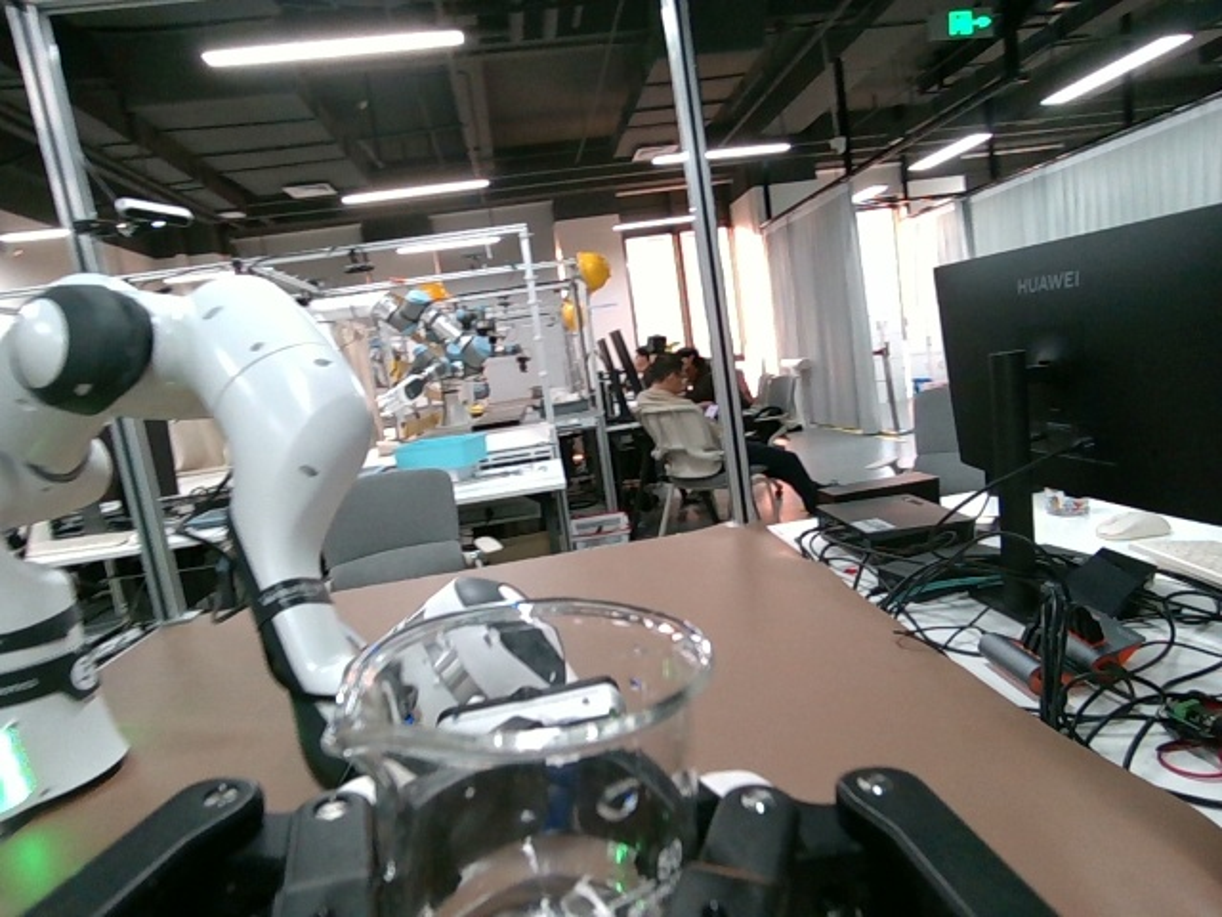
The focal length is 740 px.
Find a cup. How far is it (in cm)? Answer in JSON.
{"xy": [537, 788], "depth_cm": 10.0}
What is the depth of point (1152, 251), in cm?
74.6
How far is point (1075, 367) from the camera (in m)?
0.875
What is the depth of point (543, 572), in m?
1.398
